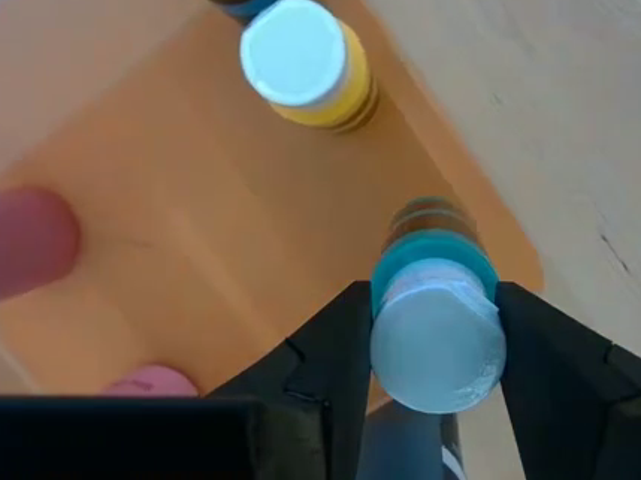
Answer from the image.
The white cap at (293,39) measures 2.6 centimetres across.
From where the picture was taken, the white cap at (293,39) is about 12.0 centimetres away.
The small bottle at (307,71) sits 12.2 centimetres from the camera.
